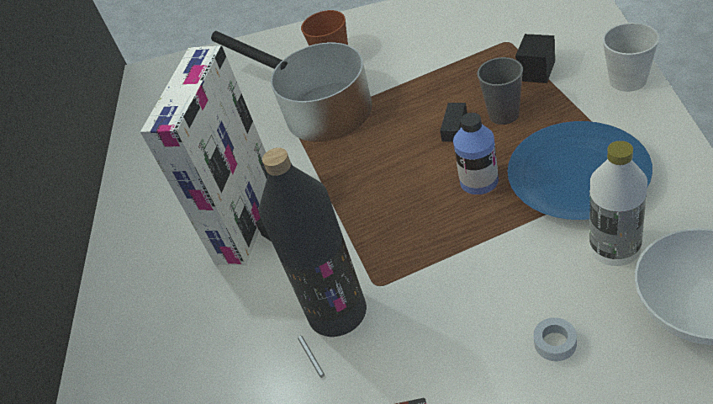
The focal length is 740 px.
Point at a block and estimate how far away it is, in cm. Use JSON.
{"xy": [536, 57], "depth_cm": 128.5}
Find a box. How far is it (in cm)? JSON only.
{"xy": [210, 153], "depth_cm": 106.0}
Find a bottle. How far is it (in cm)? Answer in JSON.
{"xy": [617, 207], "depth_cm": 94.3}
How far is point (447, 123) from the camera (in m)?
1.26
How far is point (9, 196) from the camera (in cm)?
107.2
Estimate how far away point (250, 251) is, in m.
1.19
